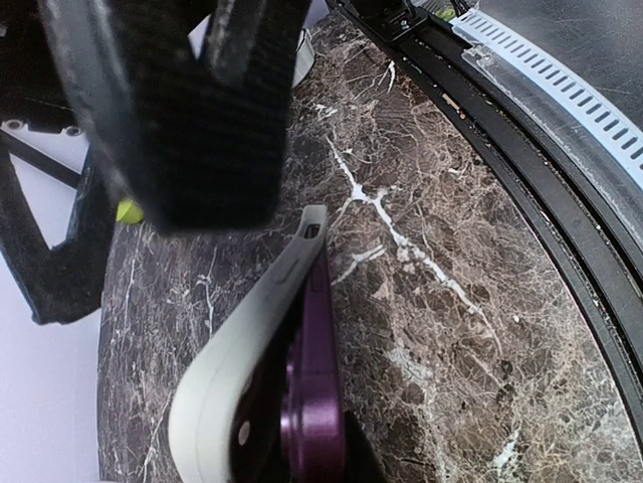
Would you say the spot at x=259, y=455 is behind the spot at x=574, y=65, depth-wise, from the camera's view?

no

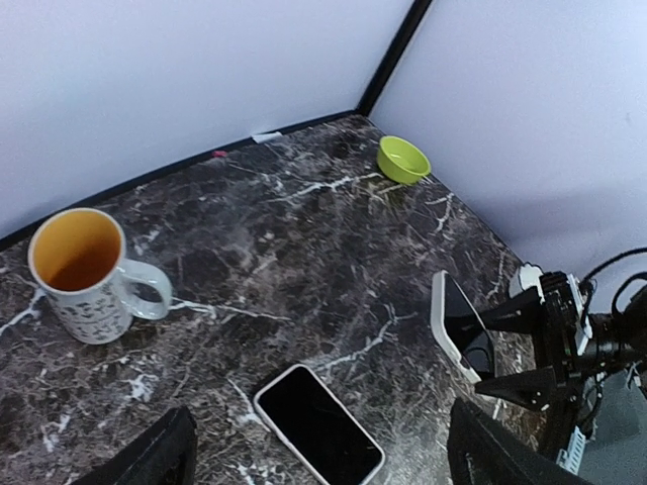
Would you say the spot at x=383, y=284 is behind the spot at x=176, y=440, depth-wise, from the camera's view?

yes

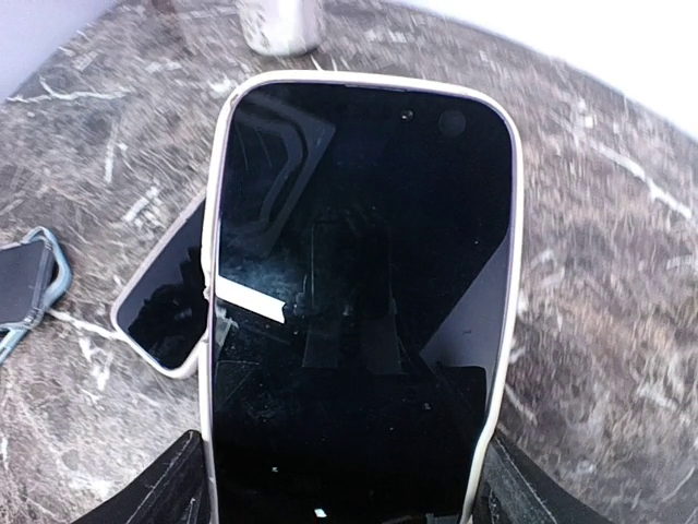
Would you say the spot at x=640, y=306 is behind the spot at x=430, y=373, depth-wise, from the camera's view?

yes

